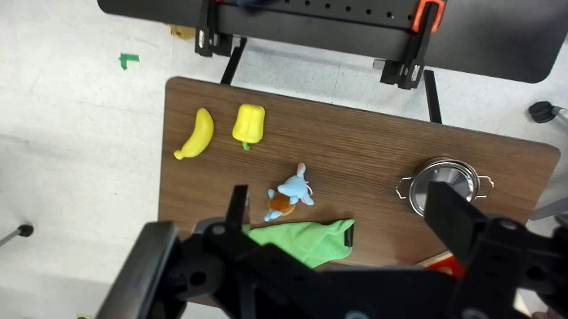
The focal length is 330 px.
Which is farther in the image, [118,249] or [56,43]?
[118,249]

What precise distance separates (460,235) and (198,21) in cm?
44.0

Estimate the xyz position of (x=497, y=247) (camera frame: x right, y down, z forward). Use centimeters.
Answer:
(6.4, 2.6, 9.8)

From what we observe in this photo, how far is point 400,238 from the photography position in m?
0.584

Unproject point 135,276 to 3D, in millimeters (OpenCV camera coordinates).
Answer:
(-41, 32, 90)

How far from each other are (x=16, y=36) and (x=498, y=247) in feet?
5.511

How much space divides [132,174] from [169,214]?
3.093ft

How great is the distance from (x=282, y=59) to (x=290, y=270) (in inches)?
47.32

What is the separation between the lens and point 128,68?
4.163 ft

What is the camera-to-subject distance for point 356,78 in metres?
1.215

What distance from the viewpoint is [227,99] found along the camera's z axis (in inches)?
20.67

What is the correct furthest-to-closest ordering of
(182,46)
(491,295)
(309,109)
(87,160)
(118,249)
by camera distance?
(118,249) > (87,160) > (182,46) > (309,109) > (491,295)

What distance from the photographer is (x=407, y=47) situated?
0.444 m

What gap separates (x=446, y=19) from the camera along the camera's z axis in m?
0.433

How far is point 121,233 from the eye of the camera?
1.560m

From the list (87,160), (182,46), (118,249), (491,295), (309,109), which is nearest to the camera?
(491,295)

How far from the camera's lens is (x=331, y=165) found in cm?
55.0

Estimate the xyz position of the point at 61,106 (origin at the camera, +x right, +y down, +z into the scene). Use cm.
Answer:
(-92.6, -22.7, 135.3)

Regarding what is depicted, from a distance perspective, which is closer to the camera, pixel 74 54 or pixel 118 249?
pixel 74 54

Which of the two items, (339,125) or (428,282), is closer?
(428,282)

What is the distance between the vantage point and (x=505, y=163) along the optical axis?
521mm

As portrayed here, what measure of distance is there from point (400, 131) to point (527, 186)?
0.229m

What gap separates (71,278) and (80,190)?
55.5 centimetres
